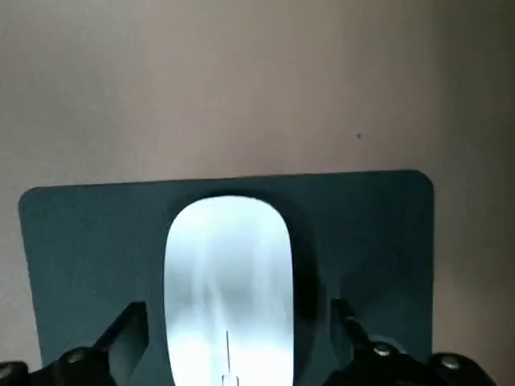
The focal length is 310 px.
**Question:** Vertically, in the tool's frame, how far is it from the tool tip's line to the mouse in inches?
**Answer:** Up: 0.8in

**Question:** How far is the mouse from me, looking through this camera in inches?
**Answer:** 5.5in

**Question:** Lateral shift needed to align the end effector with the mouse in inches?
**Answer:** Left: 0.2in

